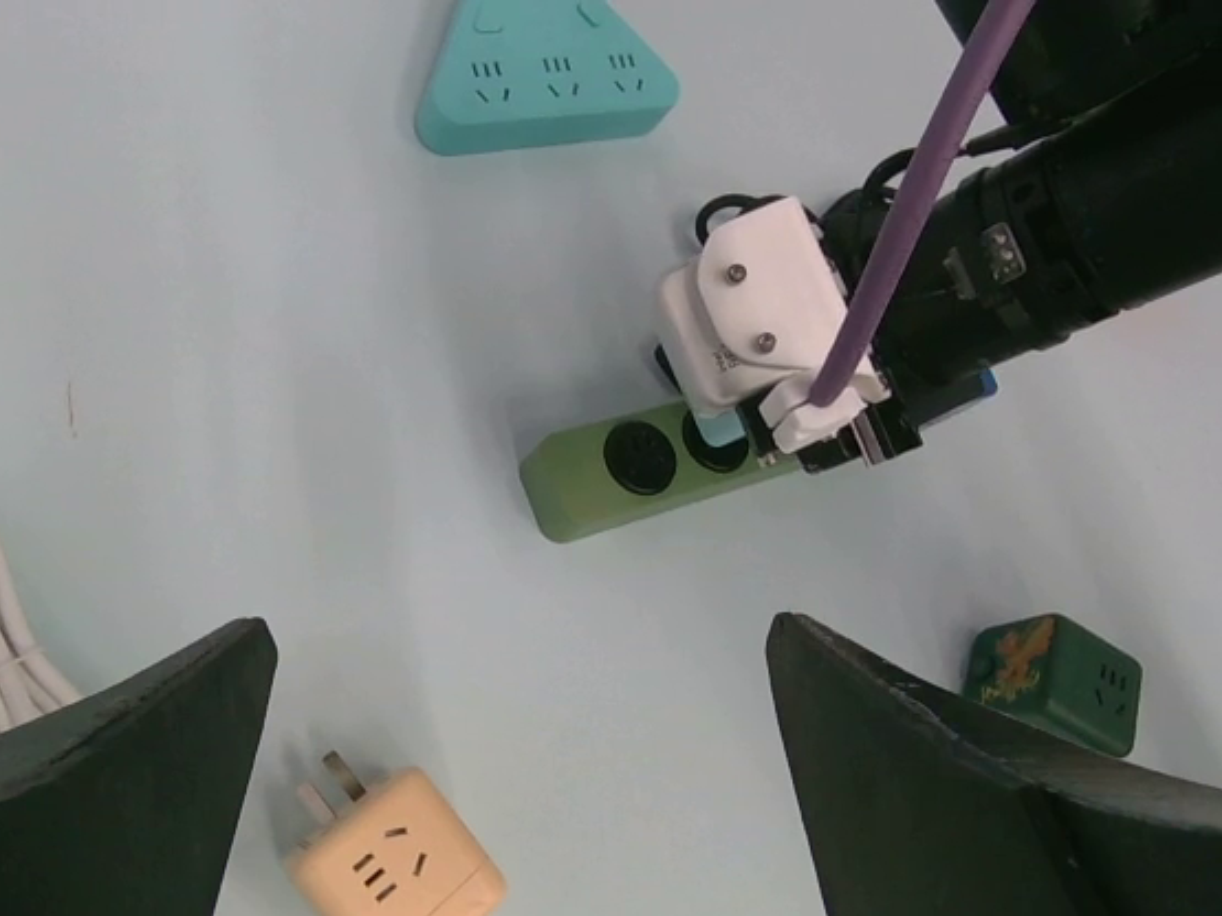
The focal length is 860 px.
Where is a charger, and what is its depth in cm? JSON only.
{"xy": [395, 870], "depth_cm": 29.7}
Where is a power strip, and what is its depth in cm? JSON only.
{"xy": [531, 71], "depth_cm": 45.2}
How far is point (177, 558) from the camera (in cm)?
35.5
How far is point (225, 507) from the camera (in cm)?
36.7
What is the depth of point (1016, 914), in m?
0.075
